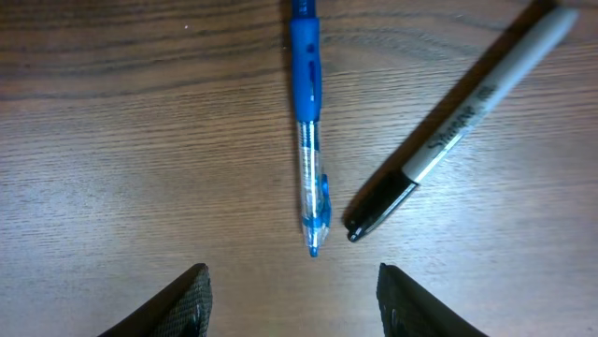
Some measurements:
sensor-to-spot at pixel (23, 323) distance (cm) ... 23
Euclidean distance the spot at pixel (410, 23) to the spot at pixel (569, 124) (cm) ... 10
Distance (the spot at pixel (315, 258), the spot at pixel (102, 255)) (cm) ... 14
the spot at pixel (410, 23) distance from lens (cm) ... 12
estimated 3D distance, the spot at pixel (23, 323) to the spot at pixel (160, 53) (cm) ... 25
the spot at pixel (31, 298) depth from viewpoint (cm) ... 21
closest to lens, the spot at pixel (315, 258) or the spot at pixel (160, 53) ... spot at pixel (160, 53)
distance camera to the spot at pixel (102, 255) (cm) ... 19
